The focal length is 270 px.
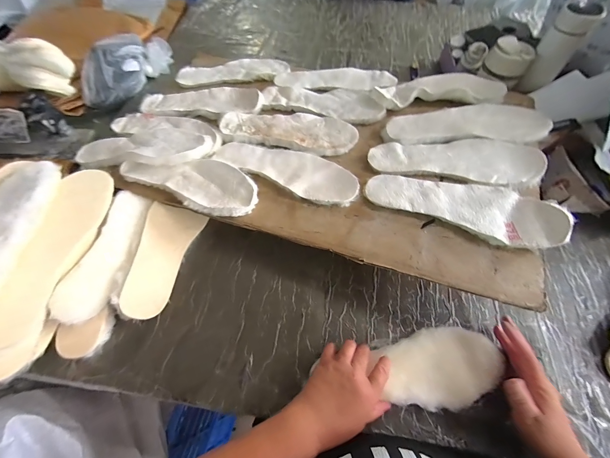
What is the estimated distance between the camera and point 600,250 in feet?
1.646

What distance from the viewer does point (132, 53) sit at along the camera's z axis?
2.141 ft

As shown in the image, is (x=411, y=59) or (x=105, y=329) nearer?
(x=105, y=329)

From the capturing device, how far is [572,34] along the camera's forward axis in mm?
473

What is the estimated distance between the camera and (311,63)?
768mm

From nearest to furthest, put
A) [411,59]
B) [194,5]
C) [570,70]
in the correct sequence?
[570,70], [411,59], [194,5]

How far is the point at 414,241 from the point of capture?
411mm

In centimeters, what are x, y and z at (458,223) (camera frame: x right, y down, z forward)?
(22.9, -0.9, 40.4)

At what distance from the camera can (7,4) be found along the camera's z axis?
87.8cm

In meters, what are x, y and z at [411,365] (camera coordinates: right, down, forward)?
(0.150, 0.193, 0.384)

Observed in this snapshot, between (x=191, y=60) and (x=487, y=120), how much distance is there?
0.733 metres

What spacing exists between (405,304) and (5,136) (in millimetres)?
853

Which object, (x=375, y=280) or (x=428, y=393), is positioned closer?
(x=428, y=393)

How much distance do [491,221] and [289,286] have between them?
32.9 centimetres

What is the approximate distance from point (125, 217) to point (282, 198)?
10.73 inches

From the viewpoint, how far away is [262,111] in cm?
60.2

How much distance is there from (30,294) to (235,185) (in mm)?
317

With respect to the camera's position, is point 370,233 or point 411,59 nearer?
point 370,233

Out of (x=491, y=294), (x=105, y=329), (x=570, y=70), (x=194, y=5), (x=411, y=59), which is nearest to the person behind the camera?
(x=491, y=294)

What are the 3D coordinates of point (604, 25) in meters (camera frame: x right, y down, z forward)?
(0.614, -0.417, 0.558)

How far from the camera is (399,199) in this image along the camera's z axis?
1.434 ft

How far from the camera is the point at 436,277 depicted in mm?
373

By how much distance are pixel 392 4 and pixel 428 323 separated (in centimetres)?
99.2
